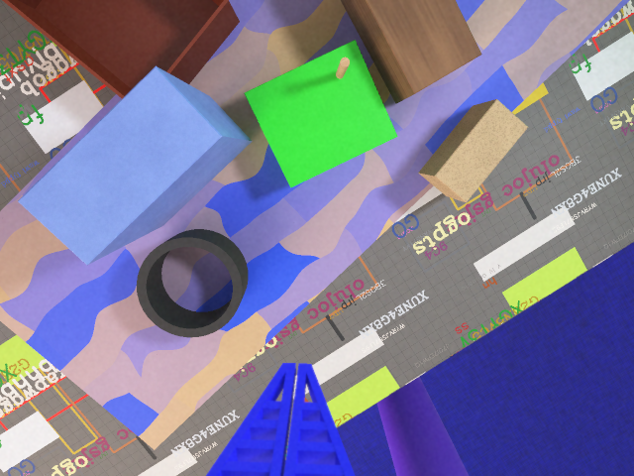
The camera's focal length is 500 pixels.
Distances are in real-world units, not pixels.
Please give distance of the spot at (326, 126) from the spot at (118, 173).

18.2 cm.

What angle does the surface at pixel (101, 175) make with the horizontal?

0 degrees.

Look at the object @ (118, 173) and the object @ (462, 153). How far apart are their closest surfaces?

16.4 cm.

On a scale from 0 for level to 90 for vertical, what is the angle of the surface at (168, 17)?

0 degrees.

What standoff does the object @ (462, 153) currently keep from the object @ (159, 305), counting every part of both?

19.1 cm.

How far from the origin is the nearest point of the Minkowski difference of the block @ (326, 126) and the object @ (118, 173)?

1.6 cm.

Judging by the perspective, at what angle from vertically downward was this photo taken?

10 degrees.

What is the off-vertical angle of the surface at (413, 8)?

90 degrees.

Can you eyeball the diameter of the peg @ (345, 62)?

0.7 cm.

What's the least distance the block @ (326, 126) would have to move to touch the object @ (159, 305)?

8.2 cm.

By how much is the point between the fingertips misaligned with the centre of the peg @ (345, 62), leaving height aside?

12.2 cm.

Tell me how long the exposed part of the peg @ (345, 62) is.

6.0 cm.

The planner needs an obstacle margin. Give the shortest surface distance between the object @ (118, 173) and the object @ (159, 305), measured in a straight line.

1.4 cm.

